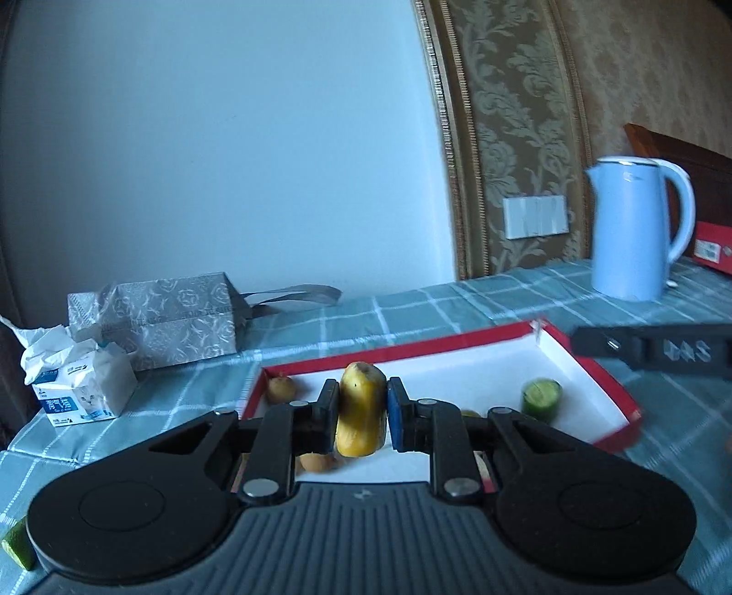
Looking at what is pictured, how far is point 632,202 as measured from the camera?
0.397 meters

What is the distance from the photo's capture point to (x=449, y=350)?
0.359 metres

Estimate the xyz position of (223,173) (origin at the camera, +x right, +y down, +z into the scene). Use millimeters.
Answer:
(-301, -285, 662)

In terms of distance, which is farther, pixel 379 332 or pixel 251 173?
pixel 251 173

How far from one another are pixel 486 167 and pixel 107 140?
0.887 meters

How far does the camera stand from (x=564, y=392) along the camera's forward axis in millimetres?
277

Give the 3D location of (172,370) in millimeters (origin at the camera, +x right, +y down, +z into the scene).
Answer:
(-275, 95, 435)

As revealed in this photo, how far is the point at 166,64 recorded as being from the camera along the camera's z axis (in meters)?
0.555

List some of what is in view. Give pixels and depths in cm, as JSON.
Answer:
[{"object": "red tray", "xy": [609, 389], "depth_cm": 22.9}, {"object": "silver gift bag", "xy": [156, 320], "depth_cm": 43.4}, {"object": "small brown fruit", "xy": [282, 388], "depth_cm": 33.1}, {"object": "tissue pack", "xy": [78, 389], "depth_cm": 29.8}, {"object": "blue kettle", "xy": [641, 228], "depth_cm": 40.0}]

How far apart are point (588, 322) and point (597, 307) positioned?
68 millimetres

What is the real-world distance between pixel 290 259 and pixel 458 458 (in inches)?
27.63

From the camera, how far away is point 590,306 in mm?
437

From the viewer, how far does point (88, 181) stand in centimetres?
60.6

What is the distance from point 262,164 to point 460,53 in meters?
0.490

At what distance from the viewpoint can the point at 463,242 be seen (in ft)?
2.202

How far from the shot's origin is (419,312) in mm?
520

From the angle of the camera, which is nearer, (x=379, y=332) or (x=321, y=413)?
(x=321, y=413)
